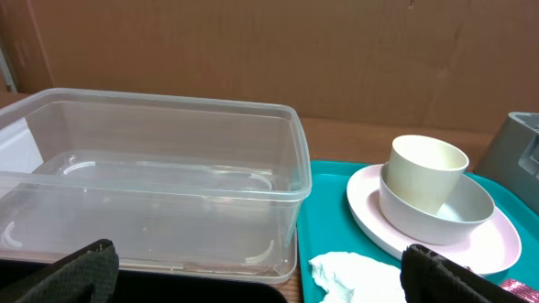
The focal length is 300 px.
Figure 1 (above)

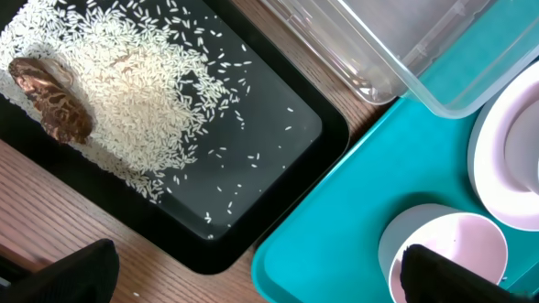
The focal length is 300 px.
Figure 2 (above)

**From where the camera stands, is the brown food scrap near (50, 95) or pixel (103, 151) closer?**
the brown food scrap near (50, 95)

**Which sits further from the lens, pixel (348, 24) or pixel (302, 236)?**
pixel (302, 236)

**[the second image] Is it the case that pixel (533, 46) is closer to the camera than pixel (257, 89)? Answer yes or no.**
yes

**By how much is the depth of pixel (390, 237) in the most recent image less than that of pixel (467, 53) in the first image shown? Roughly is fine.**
252 millimetres

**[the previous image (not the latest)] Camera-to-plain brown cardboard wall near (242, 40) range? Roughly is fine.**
562 millimetres

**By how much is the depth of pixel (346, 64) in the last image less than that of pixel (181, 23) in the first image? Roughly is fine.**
286 millimetres

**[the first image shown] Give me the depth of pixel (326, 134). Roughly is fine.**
562 millimetres

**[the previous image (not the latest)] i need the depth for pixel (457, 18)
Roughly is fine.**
527 millimetres

